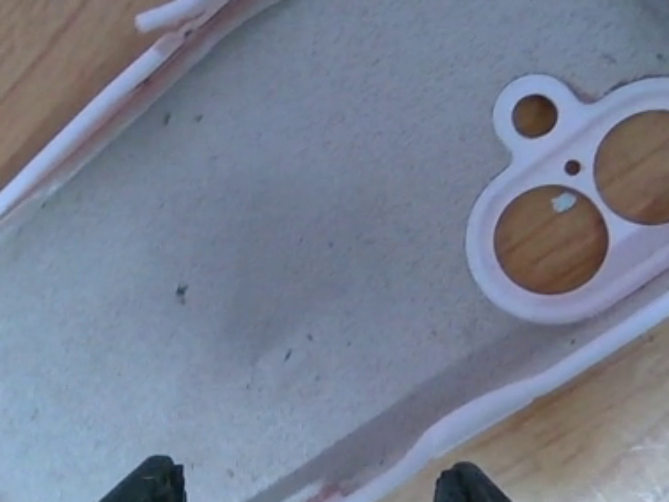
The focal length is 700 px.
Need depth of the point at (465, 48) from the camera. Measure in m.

0.103 meters.

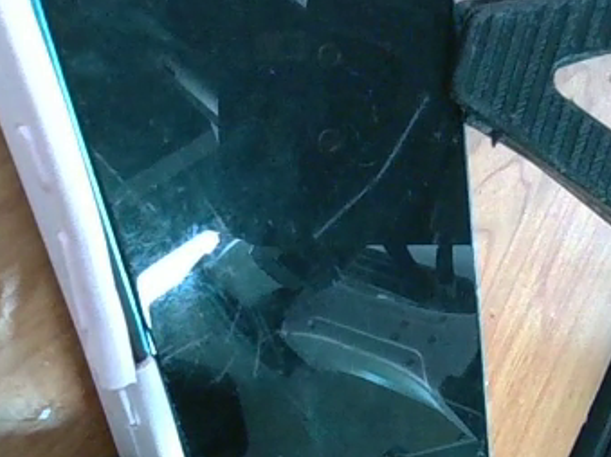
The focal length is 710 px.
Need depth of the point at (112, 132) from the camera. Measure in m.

0.073 meters.

